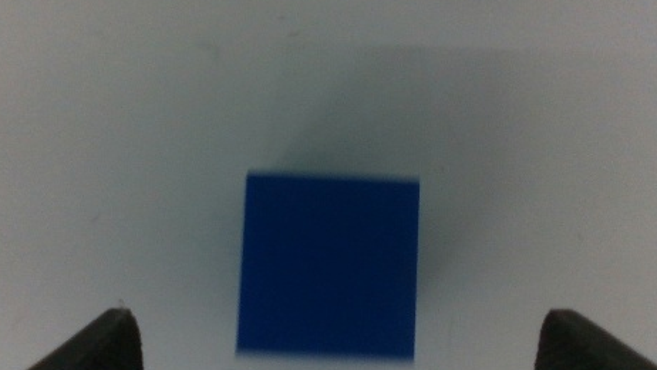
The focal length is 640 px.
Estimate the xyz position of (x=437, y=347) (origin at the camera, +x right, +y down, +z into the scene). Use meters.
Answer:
(0.038, 0.057, 0.228)

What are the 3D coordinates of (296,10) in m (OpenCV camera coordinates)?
(-0.012, -0.064, 0.236)

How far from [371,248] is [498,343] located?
79mm

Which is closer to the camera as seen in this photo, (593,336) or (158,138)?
(593,336)

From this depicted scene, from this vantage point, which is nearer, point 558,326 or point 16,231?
point 558,326

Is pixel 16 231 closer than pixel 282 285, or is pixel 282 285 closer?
pixel 282 285

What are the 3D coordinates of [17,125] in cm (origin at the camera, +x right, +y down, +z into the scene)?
(-11.2, -2.1, 22.7)

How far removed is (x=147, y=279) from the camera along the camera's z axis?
22.5 centimetres

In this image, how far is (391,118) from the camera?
23.4cm

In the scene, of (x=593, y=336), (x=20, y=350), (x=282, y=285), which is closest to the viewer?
(x=593, y=336)

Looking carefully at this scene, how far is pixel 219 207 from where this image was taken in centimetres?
22.8

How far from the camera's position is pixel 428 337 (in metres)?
0.228

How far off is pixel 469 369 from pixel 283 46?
133 millimetres

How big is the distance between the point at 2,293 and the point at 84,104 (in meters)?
0.073

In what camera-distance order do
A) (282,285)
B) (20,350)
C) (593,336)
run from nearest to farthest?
(593,336), (282,285), (20,350)

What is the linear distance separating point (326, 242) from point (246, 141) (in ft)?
0.225

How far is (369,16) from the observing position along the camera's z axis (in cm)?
23.7

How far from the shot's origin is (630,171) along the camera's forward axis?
0.774 feet

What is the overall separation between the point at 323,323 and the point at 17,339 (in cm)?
11.9

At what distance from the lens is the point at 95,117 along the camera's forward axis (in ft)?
0.751

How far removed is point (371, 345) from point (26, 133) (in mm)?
145

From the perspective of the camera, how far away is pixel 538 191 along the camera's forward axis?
0.768 ft

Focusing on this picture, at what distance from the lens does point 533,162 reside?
23.5cm
